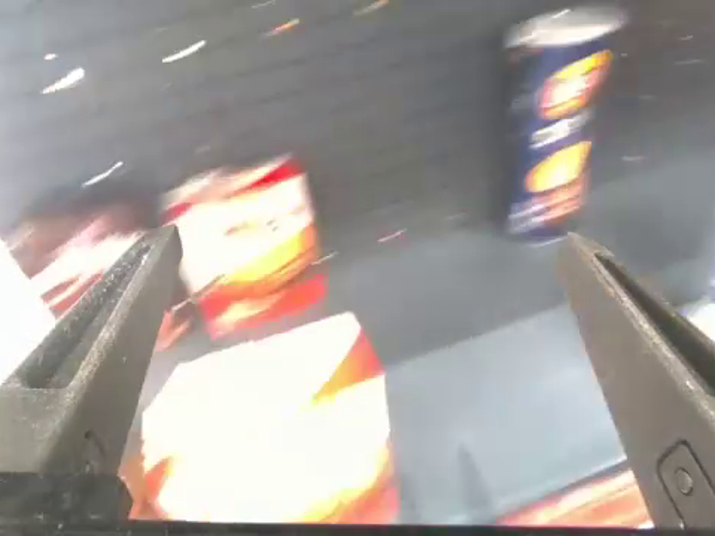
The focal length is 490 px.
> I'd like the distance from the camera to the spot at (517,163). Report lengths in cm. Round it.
50 centimeters
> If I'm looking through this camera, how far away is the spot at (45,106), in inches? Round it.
14 inches
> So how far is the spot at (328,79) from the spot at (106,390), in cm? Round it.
38 centimeters
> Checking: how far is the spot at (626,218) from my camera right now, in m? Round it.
0.53 meters
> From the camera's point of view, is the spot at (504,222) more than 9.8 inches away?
yes
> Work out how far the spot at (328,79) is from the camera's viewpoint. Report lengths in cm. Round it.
41 centimeters
